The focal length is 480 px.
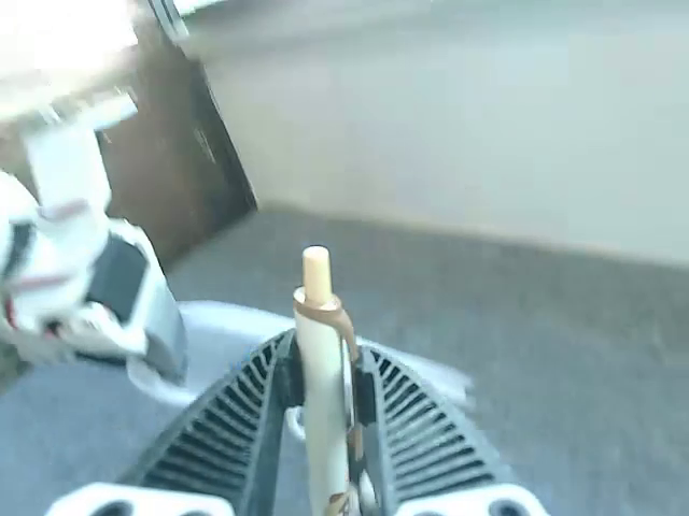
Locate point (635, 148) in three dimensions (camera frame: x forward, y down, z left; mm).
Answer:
(411, -93, -235)

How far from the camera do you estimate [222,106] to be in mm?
727

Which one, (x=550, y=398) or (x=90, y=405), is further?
(x=90, y=405)

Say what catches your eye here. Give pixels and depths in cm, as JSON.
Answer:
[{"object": "pen", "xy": [318, 324], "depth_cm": 11.7}]

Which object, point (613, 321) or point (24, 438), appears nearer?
point (613, 321)

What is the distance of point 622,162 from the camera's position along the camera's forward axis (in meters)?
0.425

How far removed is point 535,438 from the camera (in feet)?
1.114

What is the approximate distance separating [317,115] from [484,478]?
1.902ft

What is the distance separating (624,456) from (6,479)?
52.5 cm

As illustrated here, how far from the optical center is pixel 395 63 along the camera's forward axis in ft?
1.633

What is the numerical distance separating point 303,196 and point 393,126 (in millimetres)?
229

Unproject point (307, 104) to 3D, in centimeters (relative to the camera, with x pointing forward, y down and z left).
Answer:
(61.4, -19.5, 6.3)

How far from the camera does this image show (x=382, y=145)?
22.88 inches

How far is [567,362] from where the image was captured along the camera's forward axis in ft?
1.266

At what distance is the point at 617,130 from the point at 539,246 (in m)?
0.145

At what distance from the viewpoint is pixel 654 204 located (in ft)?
1.412

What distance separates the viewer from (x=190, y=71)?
69.2cm

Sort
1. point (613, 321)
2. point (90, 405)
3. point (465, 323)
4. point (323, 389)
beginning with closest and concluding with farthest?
point (323, 389) → point (613, 321) → point (465, 323) → point (90, 405)
